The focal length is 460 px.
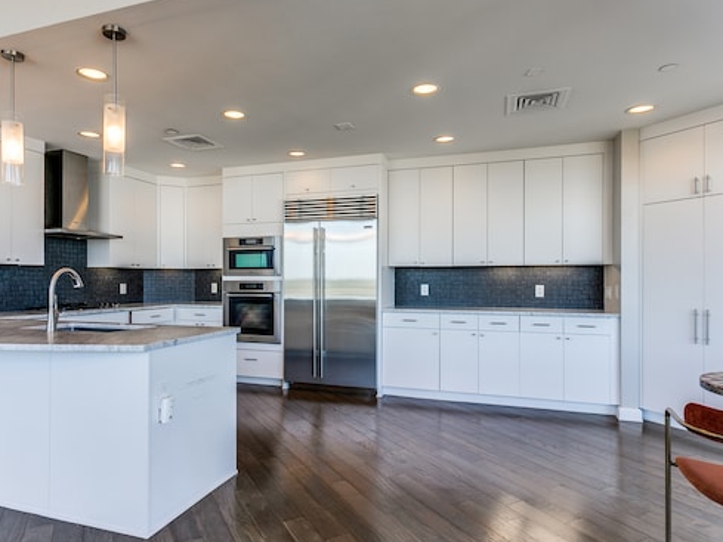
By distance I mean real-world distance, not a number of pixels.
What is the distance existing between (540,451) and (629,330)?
4.96 feet

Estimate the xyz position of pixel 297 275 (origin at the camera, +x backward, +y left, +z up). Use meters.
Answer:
(-4.91, 0.69, -0.05)

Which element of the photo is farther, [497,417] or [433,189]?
[433,189]

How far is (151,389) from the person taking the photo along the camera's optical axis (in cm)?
211

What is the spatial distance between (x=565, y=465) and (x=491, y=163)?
2916 millimetres

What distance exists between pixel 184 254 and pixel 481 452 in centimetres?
423

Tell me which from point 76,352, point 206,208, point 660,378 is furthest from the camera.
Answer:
point 206,208

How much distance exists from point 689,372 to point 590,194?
5.75ft

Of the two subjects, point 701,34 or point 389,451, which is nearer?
point 701,34

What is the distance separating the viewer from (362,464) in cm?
295

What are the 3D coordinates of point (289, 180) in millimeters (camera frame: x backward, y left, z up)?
(-5015, 803, 991)

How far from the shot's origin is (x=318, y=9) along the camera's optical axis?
2.12 metres

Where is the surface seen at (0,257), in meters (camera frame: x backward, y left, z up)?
(-3.82, 3.10, 0.11)

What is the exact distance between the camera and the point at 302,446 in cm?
324

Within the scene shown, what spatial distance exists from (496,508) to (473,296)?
9.38 feet

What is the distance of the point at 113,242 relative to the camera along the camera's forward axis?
5.03m

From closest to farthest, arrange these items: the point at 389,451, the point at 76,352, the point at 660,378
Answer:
the point at 76,352
the point at 389,451
the point at 660,378

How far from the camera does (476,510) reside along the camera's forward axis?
2.40 meters

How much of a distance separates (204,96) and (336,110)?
95cm

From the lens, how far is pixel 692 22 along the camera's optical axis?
7.70 ft

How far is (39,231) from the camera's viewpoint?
164 inches

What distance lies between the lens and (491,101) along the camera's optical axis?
3.34 metres

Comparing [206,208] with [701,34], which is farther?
[206,208]
